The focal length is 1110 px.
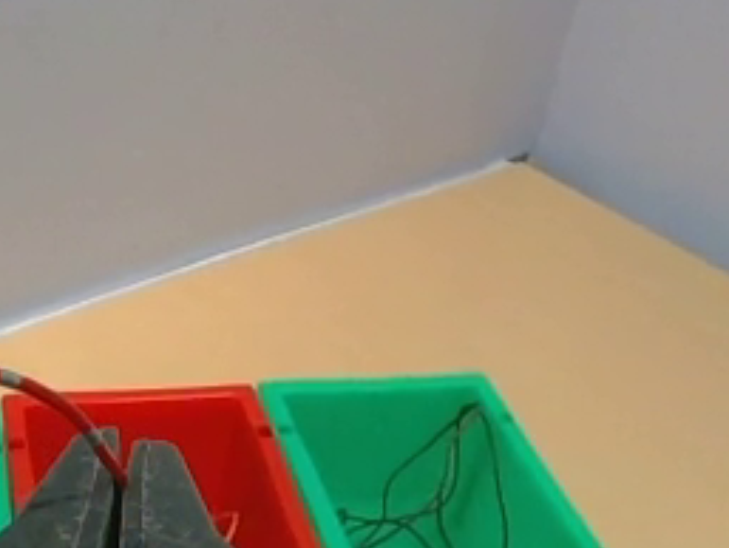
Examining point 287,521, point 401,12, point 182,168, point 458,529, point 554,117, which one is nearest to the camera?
point 287,521

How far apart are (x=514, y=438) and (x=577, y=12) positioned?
514 mm

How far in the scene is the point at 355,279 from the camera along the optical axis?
77.8cm

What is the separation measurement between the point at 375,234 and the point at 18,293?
0.931 feet

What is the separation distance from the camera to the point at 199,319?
0.70 meters

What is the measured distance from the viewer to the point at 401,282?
78.6cm

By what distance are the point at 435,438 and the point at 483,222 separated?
13.50 inches

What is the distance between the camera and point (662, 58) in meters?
0.91

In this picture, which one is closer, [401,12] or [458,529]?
[458,529]

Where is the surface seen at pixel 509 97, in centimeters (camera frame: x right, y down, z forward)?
(11.4, -14.2, 94.7)

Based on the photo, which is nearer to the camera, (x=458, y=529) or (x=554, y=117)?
(x=458, y=529)

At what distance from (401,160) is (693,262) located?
23.3 centimetres

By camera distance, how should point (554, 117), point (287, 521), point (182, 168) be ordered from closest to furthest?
point (287, 521) → point (182, 168) → point (554, 117)

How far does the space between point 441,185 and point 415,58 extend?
132 mm

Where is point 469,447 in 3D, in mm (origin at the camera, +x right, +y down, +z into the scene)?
(50, 85, 559)

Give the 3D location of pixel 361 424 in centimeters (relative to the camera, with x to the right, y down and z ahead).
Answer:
(-0.2, 7.4, 54.9)

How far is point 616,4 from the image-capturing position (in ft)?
3.04

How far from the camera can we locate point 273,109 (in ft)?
2.44

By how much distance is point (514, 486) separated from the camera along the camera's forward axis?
526 mm

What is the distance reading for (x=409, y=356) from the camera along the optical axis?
2.341ft

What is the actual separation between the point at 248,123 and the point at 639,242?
0.34 meters

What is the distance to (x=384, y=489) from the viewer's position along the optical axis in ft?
1.88
